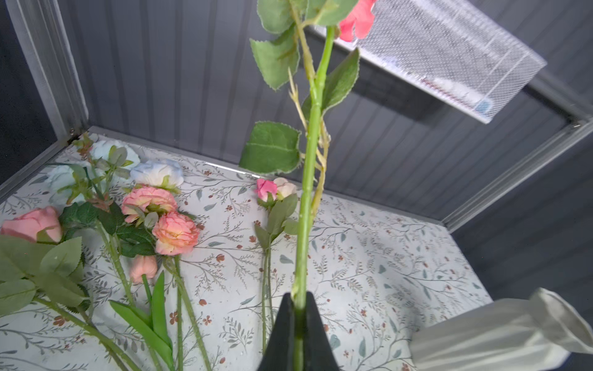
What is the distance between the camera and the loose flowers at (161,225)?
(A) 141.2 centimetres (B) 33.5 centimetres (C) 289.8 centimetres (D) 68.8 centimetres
B

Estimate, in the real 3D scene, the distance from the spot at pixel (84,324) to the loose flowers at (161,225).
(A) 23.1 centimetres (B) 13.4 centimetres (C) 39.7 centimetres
B

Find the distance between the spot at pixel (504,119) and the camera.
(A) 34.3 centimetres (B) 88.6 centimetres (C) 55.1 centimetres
C

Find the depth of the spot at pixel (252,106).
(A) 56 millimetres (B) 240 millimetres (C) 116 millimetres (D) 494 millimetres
D

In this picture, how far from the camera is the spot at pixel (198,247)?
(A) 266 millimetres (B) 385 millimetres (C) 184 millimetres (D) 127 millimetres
B

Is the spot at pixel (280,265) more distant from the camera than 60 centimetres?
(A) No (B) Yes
A

